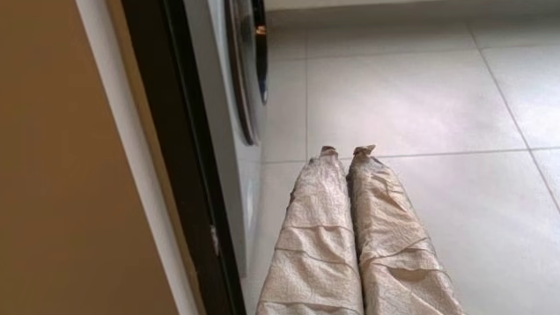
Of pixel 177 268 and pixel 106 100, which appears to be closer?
pixel 106 100

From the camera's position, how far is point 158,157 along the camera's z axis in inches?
21.75

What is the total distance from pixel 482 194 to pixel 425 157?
18.6 centimetres

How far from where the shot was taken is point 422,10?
82.45 inches

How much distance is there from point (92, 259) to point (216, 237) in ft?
0.543

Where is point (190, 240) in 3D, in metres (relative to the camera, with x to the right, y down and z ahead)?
(-0.097, 0.091, 0.624)

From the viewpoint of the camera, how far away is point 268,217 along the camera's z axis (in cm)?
140.8

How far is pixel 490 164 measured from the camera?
1.480m

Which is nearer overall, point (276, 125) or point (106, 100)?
point (106, 100)

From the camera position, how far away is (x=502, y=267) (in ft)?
4.095

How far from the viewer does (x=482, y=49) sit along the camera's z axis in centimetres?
188.4

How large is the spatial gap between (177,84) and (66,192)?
136mm

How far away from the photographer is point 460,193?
4.642 ft

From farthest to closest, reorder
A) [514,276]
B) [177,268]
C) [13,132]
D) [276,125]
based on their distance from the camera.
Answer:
1. [276,125]
2. [514,276]
3. [177,268]
4. [13,132]

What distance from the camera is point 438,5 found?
2106 mm

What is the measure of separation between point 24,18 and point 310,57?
5.243ft

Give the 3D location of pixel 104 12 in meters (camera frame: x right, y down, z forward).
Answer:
(-0.134, -0.110, 0.449)

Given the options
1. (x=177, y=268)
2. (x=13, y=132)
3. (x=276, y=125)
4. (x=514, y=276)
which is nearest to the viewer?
(x=13, y=132)

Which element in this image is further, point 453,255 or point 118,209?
point 453,255

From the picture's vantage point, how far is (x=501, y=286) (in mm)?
1216

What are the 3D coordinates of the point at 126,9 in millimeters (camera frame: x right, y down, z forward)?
(-123, -118, 472)

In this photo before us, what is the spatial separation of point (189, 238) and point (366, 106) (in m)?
1.171

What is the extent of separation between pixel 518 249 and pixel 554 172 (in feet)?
0.920
